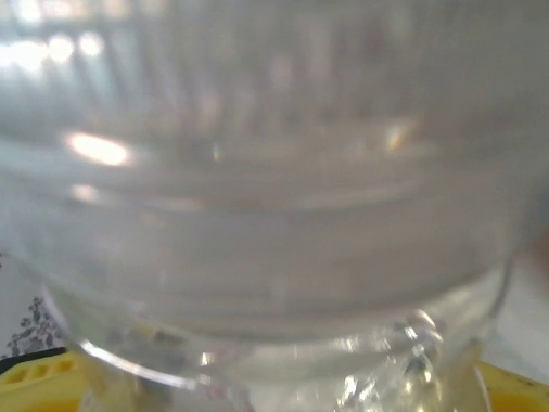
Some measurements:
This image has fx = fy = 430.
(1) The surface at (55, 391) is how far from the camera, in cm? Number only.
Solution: 7.2
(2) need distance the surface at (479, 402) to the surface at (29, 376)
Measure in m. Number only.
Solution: 0.216
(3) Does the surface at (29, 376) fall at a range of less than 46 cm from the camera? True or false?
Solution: True
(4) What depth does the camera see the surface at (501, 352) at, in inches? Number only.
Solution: 15.0
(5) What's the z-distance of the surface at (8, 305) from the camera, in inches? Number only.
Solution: 25.6
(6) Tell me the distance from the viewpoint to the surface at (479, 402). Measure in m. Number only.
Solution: 0.068
